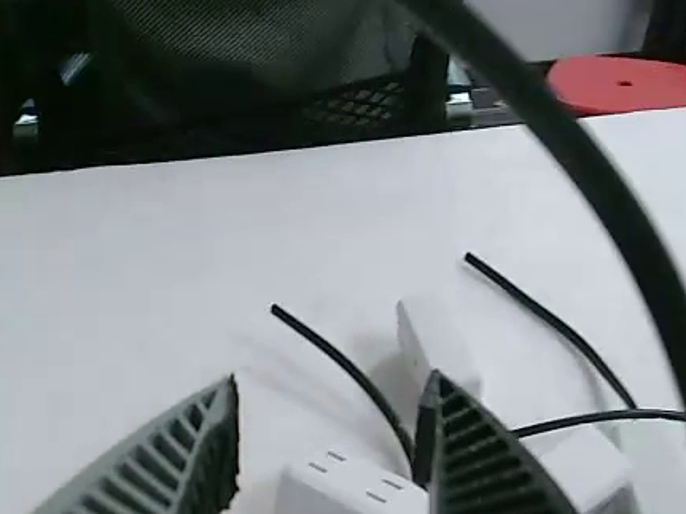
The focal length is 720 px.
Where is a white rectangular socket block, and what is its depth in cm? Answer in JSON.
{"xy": [430, 339], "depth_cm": 28.2}
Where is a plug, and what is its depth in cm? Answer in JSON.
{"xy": [349, 506], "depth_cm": 22.3}
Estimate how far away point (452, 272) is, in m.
0.362
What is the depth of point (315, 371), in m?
0.311
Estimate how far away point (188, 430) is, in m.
0.110
